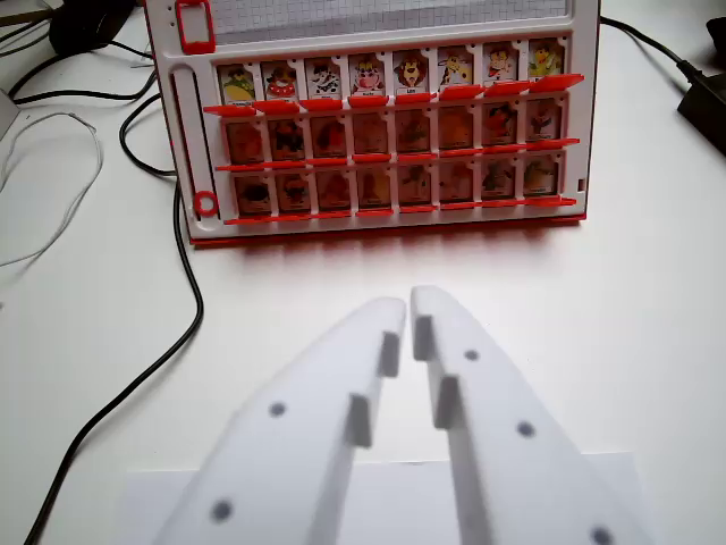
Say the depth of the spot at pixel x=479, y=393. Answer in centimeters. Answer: 6.9cm.
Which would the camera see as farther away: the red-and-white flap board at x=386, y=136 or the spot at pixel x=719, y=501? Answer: The red-and-white flap board at x=386, y=136.
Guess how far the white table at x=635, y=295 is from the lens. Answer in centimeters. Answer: 26.9cm.
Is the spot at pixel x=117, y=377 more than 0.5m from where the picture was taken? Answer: Nope.
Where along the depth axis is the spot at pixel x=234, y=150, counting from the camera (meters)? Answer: 0.298m.
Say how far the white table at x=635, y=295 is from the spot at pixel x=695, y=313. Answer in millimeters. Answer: 37mm.
